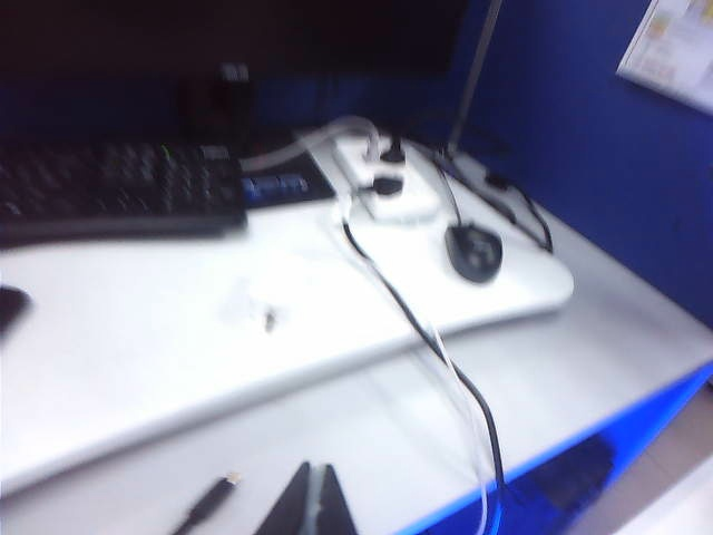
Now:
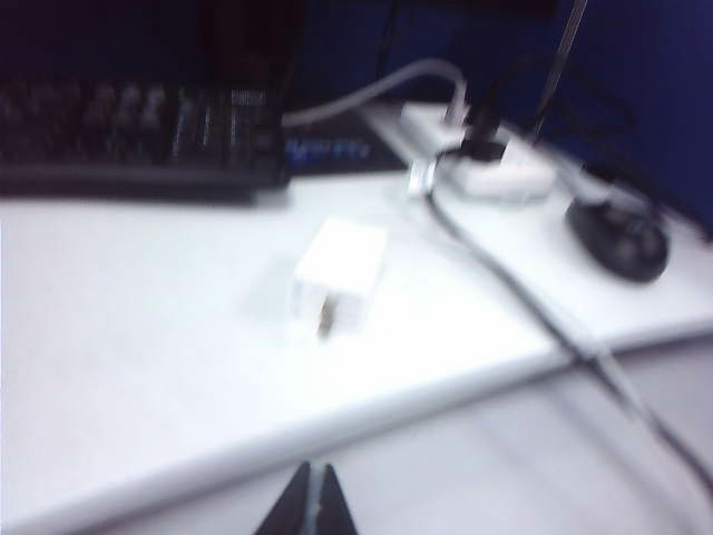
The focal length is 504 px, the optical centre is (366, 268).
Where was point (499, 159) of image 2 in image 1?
[400, 192]
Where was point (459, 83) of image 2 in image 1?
[373, 131]
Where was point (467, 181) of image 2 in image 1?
[375, 209]
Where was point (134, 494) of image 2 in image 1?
[166, 419]
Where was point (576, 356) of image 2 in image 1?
[424, 338]
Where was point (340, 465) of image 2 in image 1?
[280, 404]
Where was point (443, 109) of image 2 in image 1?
[365, 147]
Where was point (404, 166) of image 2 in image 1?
[334, 195]
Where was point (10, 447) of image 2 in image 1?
[98, 398]
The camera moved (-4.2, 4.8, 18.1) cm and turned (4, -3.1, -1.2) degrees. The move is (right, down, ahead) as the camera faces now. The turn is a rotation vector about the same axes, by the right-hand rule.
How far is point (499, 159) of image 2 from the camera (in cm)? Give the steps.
Same point in image 1: (400, 192)
Lens distortion: small
With the camera's turn undone = (400, 192) rotated by (-4, 3.1, 1.2) degrees = (428, 228)
Parallax in x = 428 − 499 = -71 px
Pixels from centre = 428 − 366 = 62 px
Depth = (focal length × move right − pixels from centre × move ahead) ÷ parallax = (504 × (-4.2) − 62 × 18.1) ÷ (-71) = (-2116.8 − 1122.2) ÷ (-71) = -3239 ÷ (-71) = 45.6 cm
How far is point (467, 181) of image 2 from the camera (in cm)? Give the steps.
Same point in image 1: (375, 209)
Lens distortion: small
With the camera's turn undone = (375, 209) rotated by (-4, 3.1, 1.2) degrees = (403, 245)
Parallax in x = 403 − 467 = -64 px
Pixels from centre = 403 − 366 = 37 px
Depth = (focal length × move right − pixels from centre × move ahead) ÷ parallax = (504 × (-4.2) − 37 × 18.1) ÷ (-64) = (-2116.8 − 669.7) ÷ (-64) = -2786.5 ÷ (-64) = 43.5 cm
